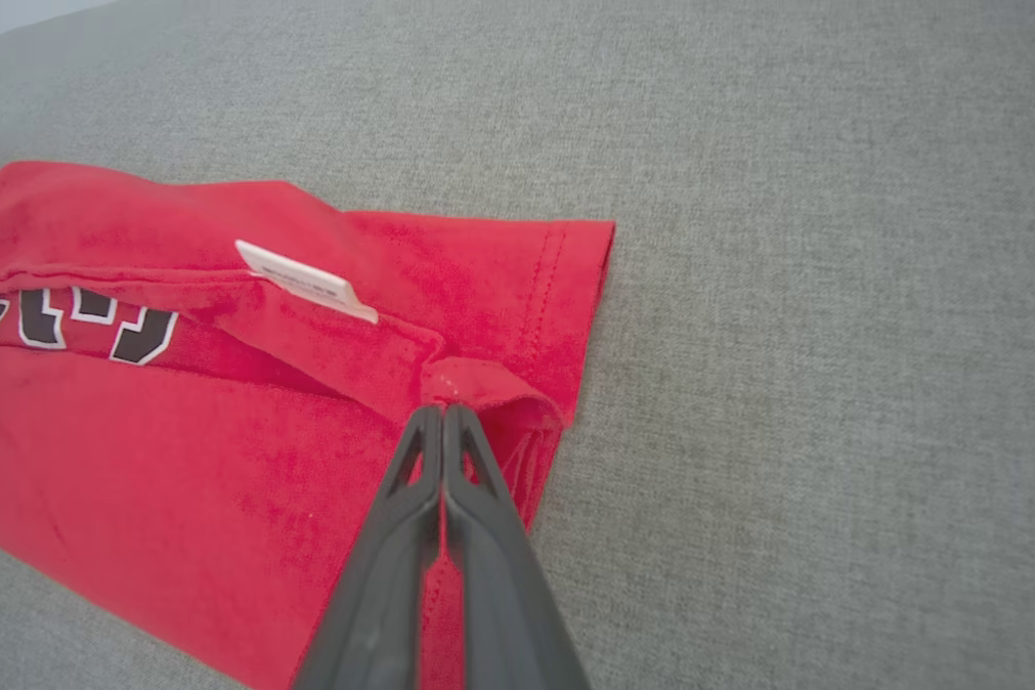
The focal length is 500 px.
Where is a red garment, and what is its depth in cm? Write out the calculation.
Pixel: (170, 477)
Opposite edges: (168, 641), (224, 183)
Size in the image = sqrt((224 - 168)**2 + (641 - 183)**2) = 461 px
Physical size ~ 14.1 cm
Depth = focal length * physical size / size in the image = 500 * 14.1 / 461 = 15.3 cm
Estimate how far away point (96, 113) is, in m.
0.26
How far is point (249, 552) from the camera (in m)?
0.13
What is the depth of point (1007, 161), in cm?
12.4
